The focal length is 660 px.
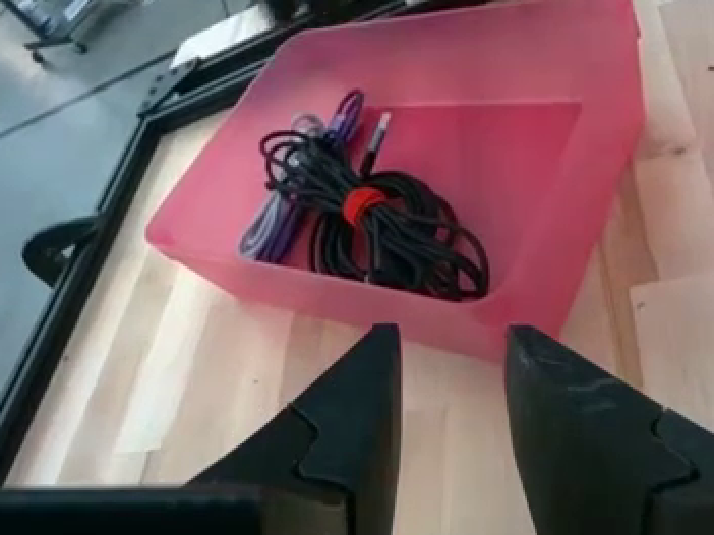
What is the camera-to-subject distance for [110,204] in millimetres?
571

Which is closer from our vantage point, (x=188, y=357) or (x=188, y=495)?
(x=188, y=495)

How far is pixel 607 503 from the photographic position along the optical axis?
0.067 m

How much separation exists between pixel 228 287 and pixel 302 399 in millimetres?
349

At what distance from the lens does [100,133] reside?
2965 millimetres

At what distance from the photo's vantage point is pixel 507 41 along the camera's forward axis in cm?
36.4

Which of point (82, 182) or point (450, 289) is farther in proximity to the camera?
point (82, 182)

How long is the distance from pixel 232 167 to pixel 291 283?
0.145 metres

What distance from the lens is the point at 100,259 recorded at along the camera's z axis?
549mm

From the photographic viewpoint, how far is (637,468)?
2.40 inches

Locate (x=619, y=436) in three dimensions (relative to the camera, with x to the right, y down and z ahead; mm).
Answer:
(27, 17, 67)

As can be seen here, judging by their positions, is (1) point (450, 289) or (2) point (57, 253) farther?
(2) point (57, 253)

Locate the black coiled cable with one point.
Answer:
[379, 232]

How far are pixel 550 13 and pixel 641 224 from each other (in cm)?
12.1

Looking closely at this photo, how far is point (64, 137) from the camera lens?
124.19 inches

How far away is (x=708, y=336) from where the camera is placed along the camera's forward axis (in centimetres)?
26.0

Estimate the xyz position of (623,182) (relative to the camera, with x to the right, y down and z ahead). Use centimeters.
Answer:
(13.6, -4.3, 32.6)

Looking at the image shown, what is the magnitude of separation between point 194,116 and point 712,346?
0.490m
